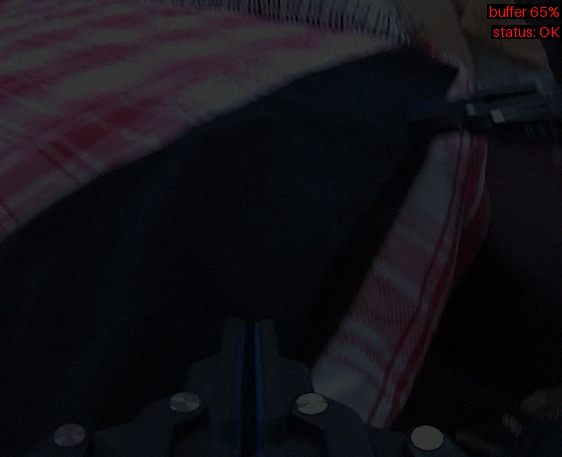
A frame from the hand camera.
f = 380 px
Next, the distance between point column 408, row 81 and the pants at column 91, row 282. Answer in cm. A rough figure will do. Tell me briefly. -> It comes to 33 cm.
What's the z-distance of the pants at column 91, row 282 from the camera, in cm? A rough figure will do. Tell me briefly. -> 15 cm, roughly.
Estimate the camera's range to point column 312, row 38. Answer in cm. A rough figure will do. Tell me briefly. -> I'd estimate 53 cm.
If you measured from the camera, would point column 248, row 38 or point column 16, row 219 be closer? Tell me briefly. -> Point column 16, row 219 is nearer the lens.
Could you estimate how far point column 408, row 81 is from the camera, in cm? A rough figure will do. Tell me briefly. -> It's 33 cm away.
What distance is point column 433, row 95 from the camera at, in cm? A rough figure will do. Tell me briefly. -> Roughly 32 cm.
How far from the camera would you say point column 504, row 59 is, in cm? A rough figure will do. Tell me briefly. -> Roughly 83 cm.
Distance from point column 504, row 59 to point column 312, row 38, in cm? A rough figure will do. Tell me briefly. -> ~68 cm
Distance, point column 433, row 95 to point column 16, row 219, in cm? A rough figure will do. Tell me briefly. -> They're about 35 cm apart.
